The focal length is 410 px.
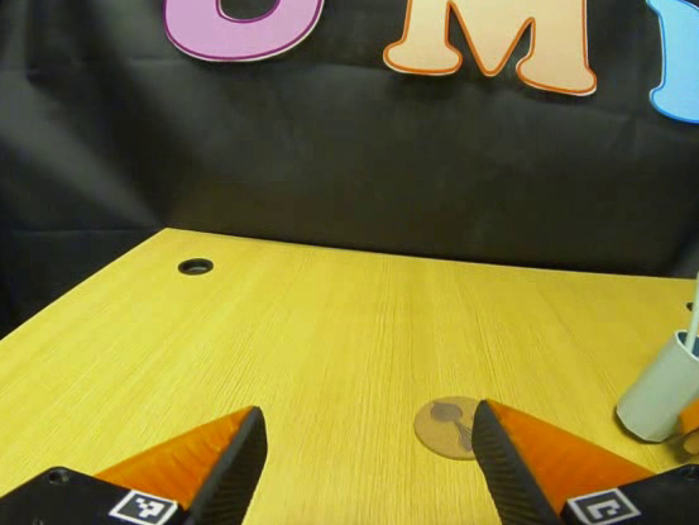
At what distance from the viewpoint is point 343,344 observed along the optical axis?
1.389 feet

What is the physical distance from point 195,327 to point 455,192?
434 millimetres

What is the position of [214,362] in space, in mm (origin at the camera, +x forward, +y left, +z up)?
(371, 133, -112)

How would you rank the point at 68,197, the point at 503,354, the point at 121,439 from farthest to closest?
the point at 68,197 > the point at 503,354 > the point at 121,439

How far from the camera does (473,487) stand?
0.248 metres

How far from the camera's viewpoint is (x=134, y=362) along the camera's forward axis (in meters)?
0.347

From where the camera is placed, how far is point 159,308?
1.453 ft

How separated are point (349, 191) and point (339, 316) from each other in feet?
0.784

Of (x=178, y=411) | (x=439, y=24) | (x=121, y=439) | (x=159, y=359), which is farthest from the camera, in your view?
(x=439, y=24)

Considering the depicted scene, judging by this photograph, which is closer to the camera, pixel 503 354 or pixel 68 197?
pixel 503 354

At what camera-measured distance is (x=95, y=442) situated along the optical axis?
0.804 feet

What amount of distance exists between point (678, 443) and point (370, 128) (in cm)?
59.2

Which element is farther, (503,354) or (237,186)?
(237,186)

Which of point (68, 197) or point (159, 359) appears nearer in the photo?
point (159, 359)

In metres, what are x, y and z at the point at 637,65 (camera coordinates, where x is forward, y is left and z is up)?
(0.454, -0.462, 0.356)

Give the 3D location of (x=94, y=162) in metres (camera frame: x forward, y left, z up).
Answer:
(0.565, 0.434, 0.181)

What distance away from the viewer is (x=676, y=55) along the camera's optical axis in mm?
423

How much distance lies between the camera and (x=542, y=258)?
2.147ft

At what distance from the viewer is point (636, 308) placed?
1.647 feet

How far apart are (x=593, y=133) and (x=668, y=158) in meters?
0.161

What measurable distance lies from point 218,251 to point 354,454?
1.403 ft

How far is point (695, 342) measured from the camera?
273mm

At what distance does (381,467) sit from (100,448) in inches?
8.66
